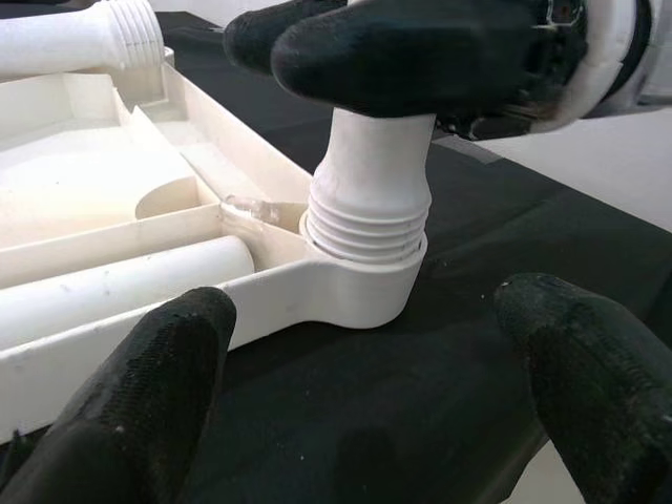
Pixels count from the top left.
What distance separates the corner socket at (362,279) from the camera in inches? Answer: 6.7 inches
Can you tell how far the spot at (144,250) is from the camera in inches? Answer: 6.6 inches
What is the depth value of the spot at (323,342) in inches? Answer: 7.1 inches
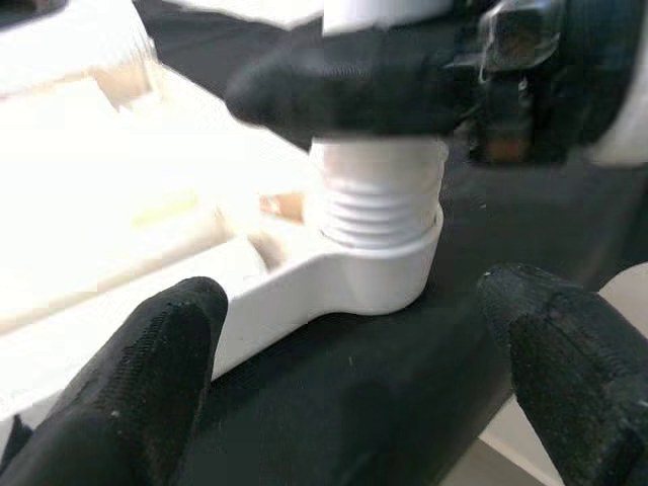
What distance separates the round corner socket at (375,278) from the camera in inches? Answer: 6.4 inches
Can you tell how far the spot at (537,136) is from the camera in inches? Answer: 3.8 inches
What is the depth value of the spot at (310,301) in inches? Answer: 6.1 inches
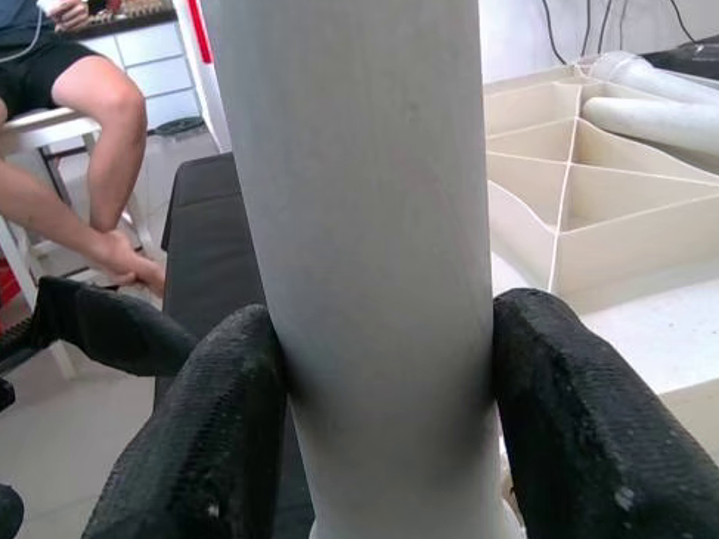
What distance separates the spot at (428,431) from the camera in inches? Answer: 3.4 inches
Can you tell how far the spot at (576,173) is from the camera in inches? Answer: 14.0 inches
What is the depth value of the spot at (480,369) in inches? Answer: 3.5 inches
